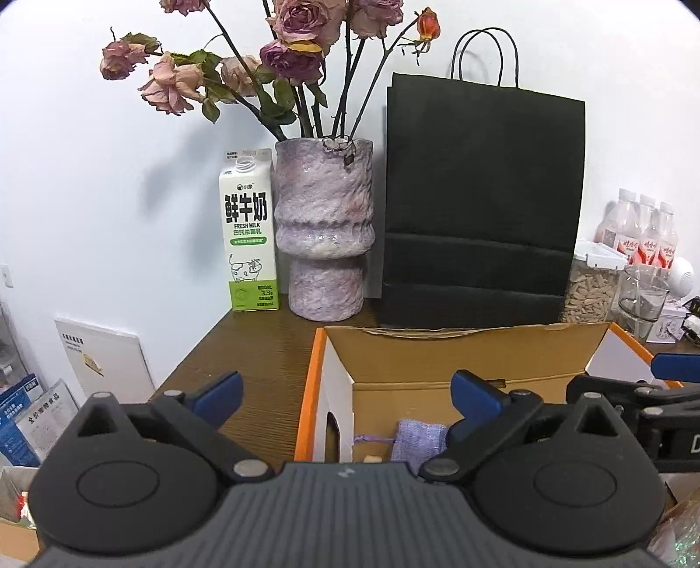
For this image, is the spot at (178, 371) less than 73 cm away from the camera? Yep.
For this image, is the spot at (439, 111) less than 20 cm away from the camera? Nope.
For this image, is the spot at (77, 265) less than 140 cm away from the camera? Yep.
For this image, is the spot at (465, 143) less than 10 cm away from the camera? Nope.
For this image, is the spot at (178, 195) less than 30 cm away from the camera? Nope.
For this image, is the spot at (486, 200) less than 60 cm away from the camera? Yep.
